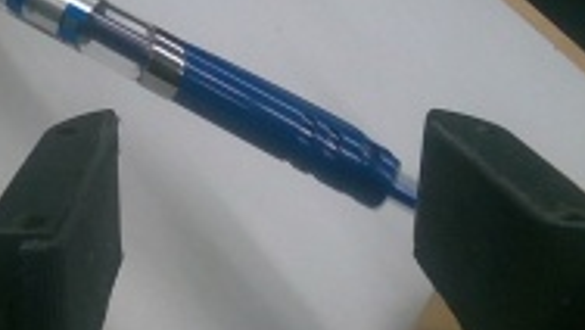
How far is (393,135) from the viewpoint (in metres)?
0.28

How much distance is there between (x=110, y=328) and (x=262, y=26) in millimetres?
159

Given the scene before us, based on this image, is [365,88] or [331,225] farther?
[365,88]

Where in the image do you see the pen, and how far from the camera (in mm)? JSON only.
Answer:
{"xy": [225, 88], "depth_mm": 124}

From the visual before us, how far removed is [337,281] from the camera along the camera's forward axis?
8.13 inches

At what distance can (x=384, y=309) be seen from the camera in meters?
0.21

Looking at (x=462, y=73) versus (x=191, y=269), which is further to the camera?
(x=462, y=73)

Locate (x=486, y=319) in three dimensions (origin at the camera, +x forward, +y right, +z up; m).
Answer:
(0.089, 0.024, -0.019)

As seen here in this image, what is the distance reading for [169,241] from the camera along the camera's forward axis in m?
0.18

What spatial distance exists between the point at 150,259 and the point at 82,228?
10.6 centimetres

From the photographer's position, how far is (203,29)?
0.843ft

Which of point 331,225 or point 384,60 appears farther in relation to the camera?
point 384,60

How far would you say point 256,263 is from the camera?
195 mm

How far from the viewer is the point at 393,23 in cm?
34.2

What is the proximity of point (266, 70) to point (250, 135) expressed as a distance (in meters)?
0.14

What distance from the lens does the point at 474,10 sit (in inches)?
15.94

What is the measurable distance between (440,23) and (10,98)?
0.820 feet

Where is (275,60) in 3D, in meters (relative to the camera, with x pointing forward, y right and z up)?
(0.268, -0.007, 0.042)
